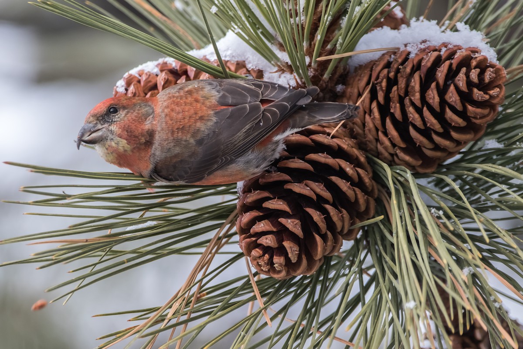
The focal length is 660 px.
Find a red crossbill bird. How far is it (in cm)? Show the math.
Location: (204, 129)
Edge pixels: (76, 144), (355, 112)
Span in the image = sqrt((355 - 76)^2 + (144 - 112)^2) = 281 px
Real span: about 15.6 cm
Depth = focal length * real span / span in the image = 660 * 15.6 / 281 = 36.6 cm
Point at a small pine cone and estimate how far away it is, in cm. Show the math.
Location: (424, 104)
Edge pixels: (348, 125), (505, 78)
Span in the image = sqrt((505 - 348)^2 + (125 - 78)^2) = 164 px
Real span: about 7.8 cm
Depth = focal length * real span / span in the image = 660 * 7.8 / 164 = 31.4 cm
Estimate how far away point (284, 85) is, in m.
0.362
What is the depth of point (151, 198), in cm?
33.1
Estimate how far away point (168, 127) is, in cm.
37.1
